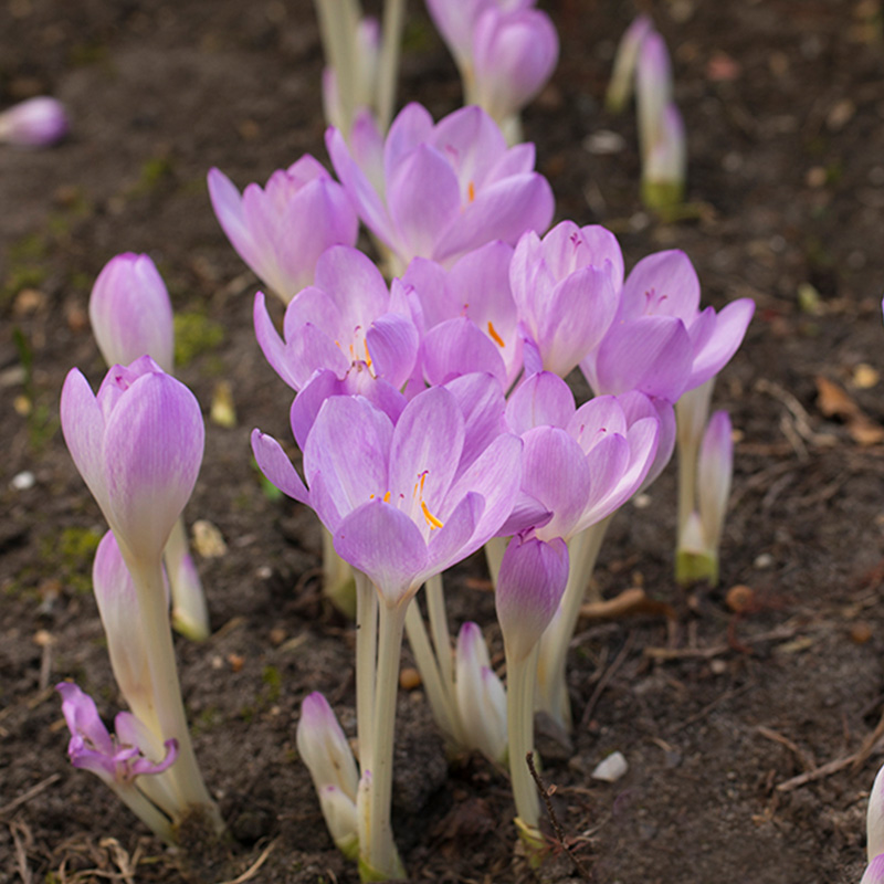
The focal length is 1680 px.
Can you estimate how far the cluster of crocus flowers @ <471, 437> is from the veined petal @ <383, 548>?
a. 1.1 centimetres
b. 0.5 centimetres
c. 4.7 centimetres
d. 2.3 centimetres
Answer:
c
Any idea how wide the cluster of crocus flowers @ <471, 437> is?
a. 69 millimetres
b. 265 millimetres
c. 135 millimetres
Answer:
c
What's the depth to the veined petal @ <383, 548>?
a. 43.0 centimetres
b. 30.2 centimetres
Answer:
a
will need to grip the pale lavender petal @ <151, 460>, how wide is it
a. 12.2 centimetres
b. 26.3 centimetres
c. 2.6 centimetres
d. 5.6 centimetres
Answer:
c
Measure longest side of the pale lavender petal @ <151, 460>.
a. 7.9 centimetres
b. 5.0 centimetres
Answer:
b
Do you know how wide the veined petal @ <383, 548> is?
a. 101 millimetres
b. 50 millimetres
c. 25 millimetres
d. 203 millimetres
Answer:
c
